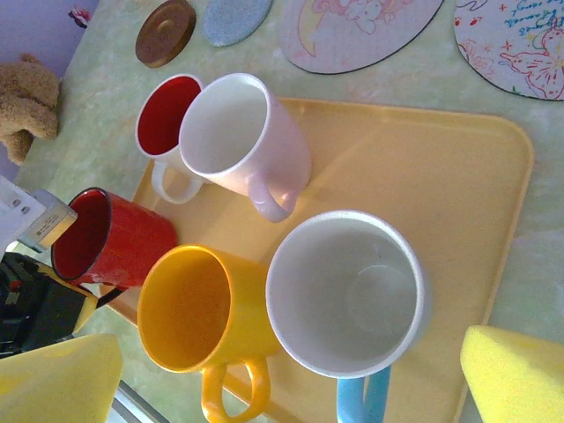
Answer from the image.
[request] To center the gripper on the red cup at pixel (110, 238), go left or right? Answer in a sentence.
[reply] In this image, the red cup at pixel (110, 238) sits on the gripper's left.
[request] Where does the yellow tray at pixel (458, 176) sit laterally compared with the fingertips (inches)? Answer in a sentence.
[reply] The left/right displacement of the yellow tray at pixel (458, 176) relative to the tool tip is 5.1 in right.
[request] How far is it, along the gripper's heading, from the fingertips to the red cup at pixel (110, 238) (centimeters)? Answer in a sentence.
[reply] Depth-wise, along the approach, the red cup at pixel (110, 238) lies in front of the fingers by 18.8 cm.
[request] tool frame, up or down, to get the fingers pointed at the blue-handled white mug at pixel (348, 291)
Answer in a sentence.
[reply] To aim directly at the blue-handled white mug at pixel (348, 291), the end effector must shift, in its own frame, down.
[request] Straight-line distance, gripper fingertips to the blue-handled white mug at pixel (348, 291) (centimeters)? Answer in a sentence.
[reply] The blue-handled white mug at pixel (348, 291) lies roughly 18.0 cm from the fingertips.
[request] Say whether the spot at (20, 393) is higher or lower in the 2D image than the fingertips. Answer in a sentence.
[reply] In the 2D image, the spot at (20, 393) appears lower than the fingertips.
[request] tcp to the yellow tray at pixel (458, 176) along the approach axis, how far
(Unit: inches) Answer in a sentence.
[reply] Counting only the direction the gripper points, the yellow tray at pixel (458, 176) is ahead of the jaw tips by 6.9 in.
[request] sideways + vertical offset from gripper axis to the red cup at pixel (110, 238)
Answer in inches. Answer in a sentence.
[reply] The in-plane displacement from the gripper axis to the red cup at pixel (110, 238) amounts to 6.0 in left and 2.8 in down.
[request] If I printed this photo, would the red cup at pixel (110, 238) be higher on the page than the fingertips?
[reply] Yes.
